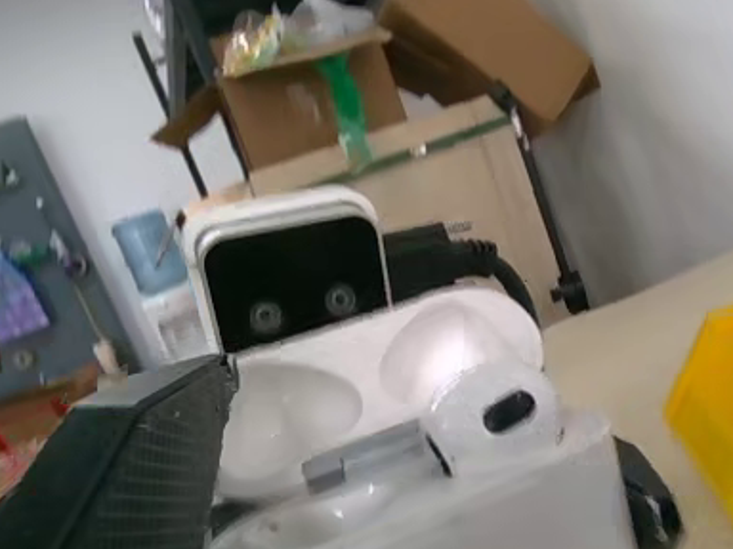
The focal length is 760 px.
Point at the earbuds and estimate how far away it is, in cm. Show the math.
Pixel: (491, 418)
Edge pixels: (430, 437), (554, 391)
Apparent size = √((554 - 430)² + (437 - 391)²) = 132 px
Actual size ≈ 1.7 cm
Distance = focal length · actual size / apparent size = 760 · 1.7 / 132 = 9.8 cm
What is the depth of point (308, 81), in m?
1.044
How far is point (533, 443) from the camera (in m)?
0.091
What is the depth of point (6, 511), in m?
0.062
